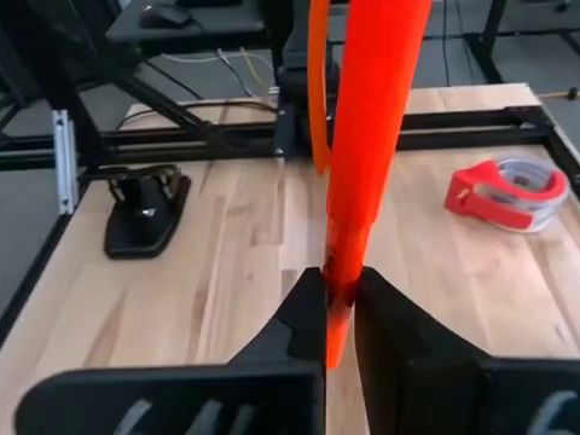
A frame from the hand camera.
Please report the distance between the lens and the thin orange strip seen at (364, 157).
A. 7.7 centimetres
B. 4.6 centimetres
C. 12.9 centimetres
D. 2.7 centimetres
A
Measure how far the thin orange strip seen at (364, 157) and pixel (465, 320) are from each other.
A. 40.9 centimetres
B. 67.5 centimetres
A
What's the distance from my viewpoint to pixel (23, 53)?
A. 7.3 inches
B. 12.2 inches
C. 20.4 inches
C
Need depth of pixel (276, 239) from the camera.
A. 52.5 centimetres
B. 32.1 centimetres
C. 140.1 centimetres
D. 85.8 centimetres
A
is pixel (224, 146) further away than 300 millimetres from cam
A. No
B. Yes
B
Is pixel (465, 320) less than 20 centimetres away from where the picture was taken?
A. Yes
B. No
B
